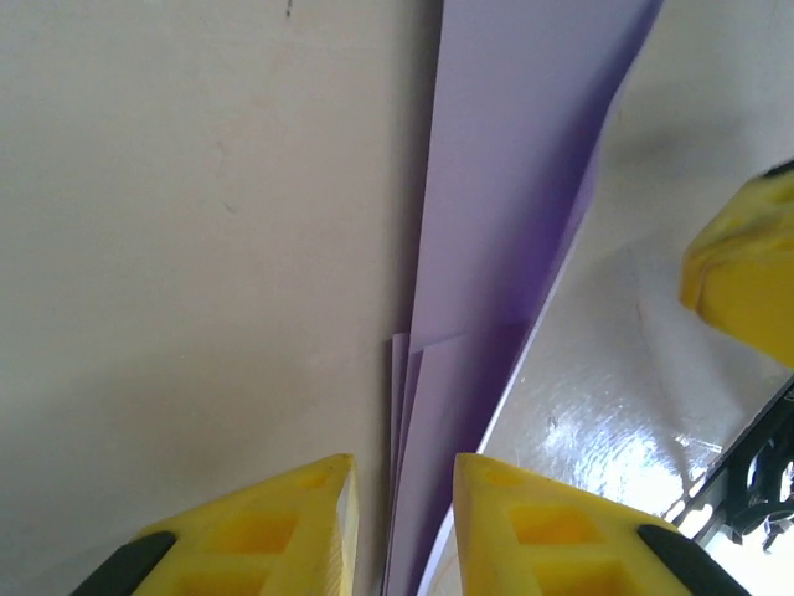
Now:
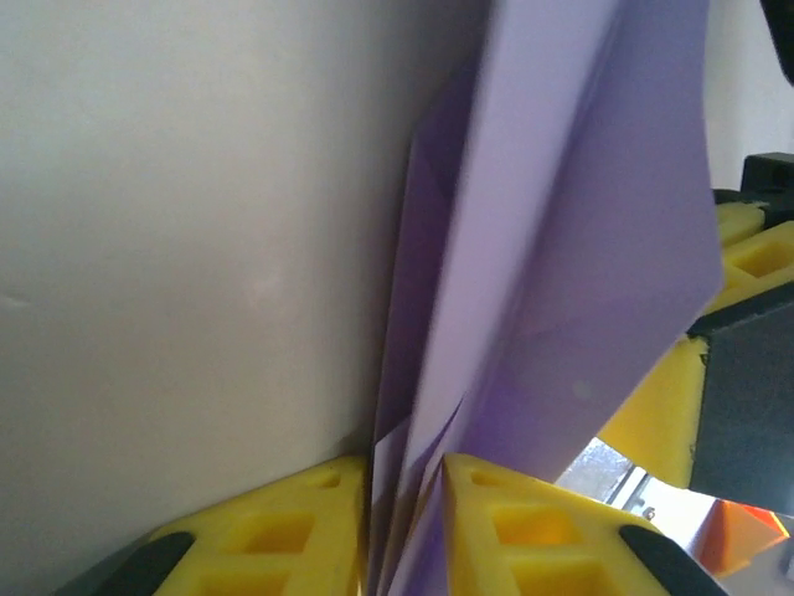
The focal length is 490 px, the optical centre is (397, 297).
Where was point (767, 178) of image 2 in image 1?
moved
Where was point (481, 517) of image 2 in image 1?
on the gripper
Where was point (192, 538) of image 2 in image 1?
on the gripper
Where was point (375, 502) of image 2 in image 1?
moved
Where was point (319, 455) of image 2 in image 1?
moved
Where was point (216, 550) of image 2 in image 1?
on the gripper
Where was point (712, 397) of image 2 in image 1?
moved
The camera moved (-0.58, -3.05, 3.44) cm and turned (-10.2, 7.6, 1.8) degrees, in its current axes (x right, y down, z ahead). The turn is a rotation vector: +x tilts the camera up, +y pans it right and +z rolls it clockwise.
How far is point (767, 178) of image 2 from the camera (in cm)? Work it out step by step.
Same point in image 1: it moved, so can't triangulate
Depth ~ 13.3 cm
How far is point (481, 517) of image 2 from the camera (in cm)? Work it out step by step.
Same point in image 1: it moves with the camera, so can't triangulate
Depth ~ 6.7 cm
